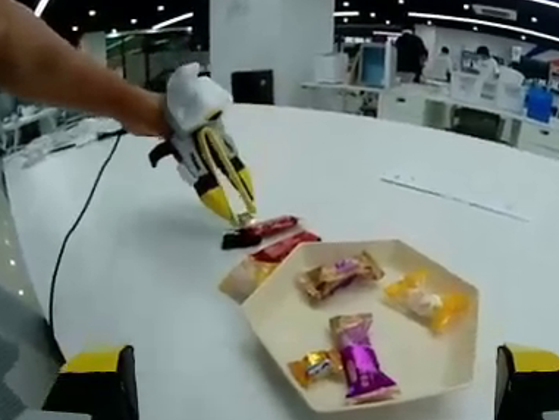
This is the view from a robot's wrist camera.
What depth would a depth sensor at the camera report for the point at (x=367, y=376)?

The point at (x=367, y=376) sits about 196 millimeters away.

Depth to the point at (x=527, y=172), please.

It's about 636 millimeters away.

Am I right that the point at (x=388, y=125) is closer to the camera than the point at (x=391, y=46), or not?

yes

